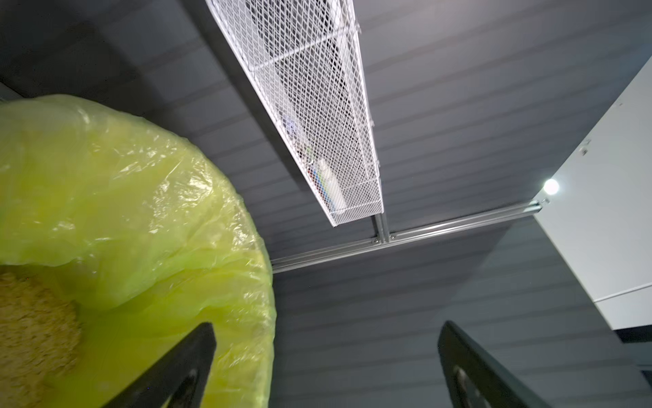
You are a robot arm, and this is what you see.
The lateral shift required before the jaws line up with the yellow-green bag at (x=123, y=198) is 17.9 cm to the left.
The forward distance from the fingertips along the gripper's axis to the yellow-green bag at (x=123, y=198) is 11.9 cm.
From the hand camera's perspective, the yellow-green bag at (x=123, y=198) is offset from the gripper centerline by 0.1 cm up.
